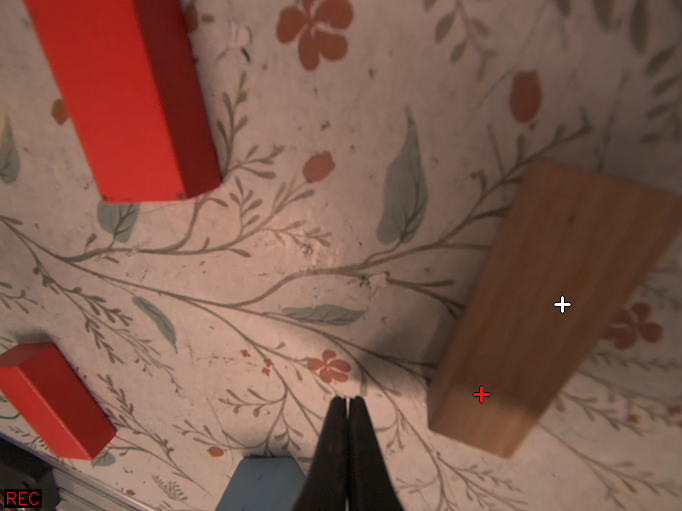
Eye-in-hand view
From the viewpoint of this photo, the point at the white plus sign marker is 6.2 cm away.
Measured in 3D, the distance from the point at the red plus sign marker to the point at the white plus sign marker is 3.1 cm.
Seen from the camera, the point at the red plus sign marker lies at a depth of 7.7 cm.
